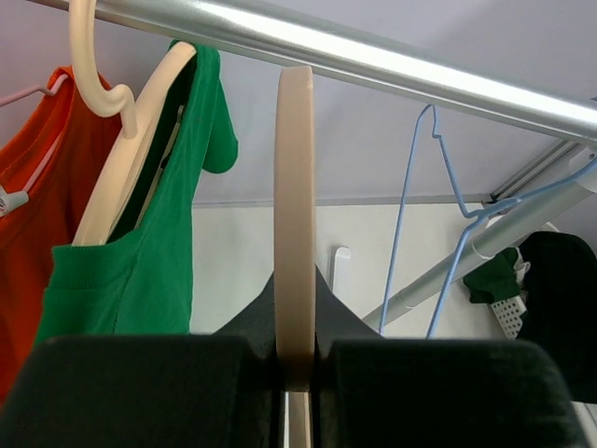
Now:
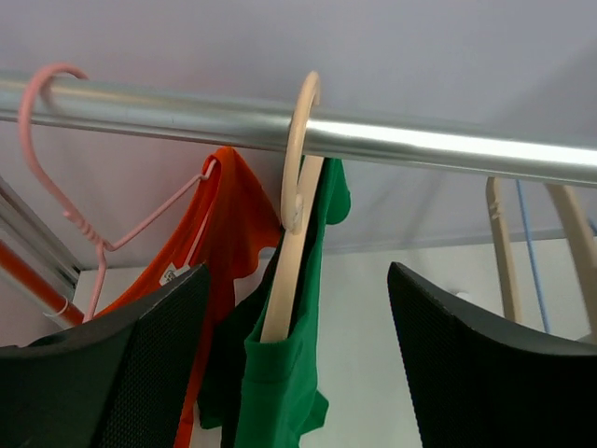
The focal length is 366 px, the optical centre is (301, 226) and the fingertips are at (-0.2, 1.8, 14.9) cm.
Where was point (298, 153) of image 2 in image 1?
[84, 19]
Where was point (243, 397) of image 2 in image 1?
[46, 306]
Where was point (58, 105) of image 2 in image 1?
out of view
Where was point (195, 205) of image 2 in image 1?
[37, 123]
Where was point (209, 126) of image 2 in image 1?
out of view
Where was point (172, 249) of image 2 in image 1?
[1, 169]
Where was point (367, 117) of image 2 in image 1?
out of view
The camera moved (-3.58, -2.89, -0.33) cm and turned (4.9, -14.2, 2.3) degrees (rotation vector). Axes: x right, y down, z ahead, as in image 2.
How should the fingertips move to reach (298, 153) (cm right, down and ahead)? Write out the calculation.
Match in image 1: (84, 19)
Lens distortion: small
Without the rotation = (84, 19) rotated by (-4.9, 14.2, -2.3) degrees = (192, 83)
Parallax in x = 192 - 298 = -106 px
Pixels from centre = 192 - 301 = -109 px
Depth = (focal length * move right - pixels from centre * move ahead) / parallax = (366 * (-3.58) - (-109) * (-0.33)) / (-106) = (-1310.28 - 35.97) / (-106) = -1346.25 / (-106) = 12.7 cm
Right of the camera = (x - centre x) * depth / focal length = (298 - 301) * 12.7 / 366 = -0.1 cm
Down from the camera = (y - centre y) * depth / focal length = (153 - 226) * 12.7 / 366 = -2.5 cm
From the fingertips = (right, down, depth) - fingertips = (-0.1, -2.5, 12.7) - (-0.2, 1.8, 14.9) = (0.1, -4.3, -2.2) cm
Between the fingers? no
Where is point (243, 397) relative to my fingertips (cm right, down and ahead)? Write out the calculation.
Match in image 1: (46, 306)
Lens distortion: small
Without the rotation = (46, 306) rotated by (-4.9, 14.2, -2.3) degrees = (163, 335)
Parallax in x = 163 - 243 = -80 px
Pixels from centre = 163 - 301 = -138 px
Depth = (focal length * move right - pixels from centre * move ahead) / parallax = (366 * (-3.58) - (-138) * (-0.33)) / (-80) = (-1310.28 - 45.54) / (-80) = -1355.82 / (-80) = 16.9 cm
Right of the camera = (x - centre x) * depth / focal length = (243 - 301) * 16.9 / 366 = -2.7 cm
Down from the camera = (y - centre y) * depth / focal length = (397 - 226) * 16.9 / 366 = 7.9 cm
From the fingertips = (right, down, depth) - fingertips = (-2.7, 7.9, 16.9) - (-0.2, 1.8, 14.9) = (-2.5, 6.1, 2.0) cm
Between the fingers? no
